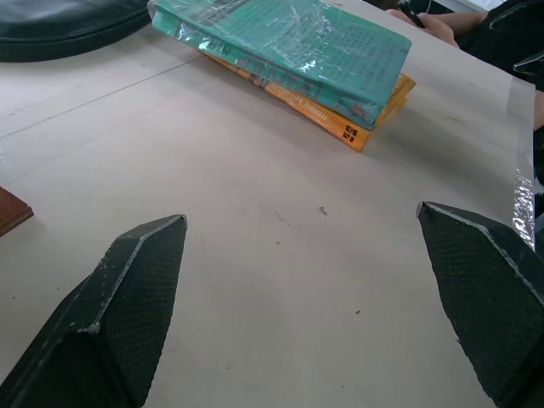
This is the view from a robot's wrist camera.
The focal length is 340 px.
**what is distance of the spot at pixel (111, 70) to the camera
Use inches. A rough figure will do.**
11 inches

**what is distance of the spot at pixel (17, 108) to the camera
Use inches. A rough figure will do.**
9 inches

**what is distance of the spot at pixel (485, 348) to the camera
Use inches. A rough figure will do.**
3 inches

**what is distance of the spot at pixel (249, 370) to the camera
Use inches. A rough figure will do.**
6 inches

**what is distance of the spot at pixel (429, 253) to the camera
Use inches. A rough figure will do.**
4 inches

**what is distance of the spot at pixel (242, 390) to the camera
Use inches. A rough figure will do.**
6 inches

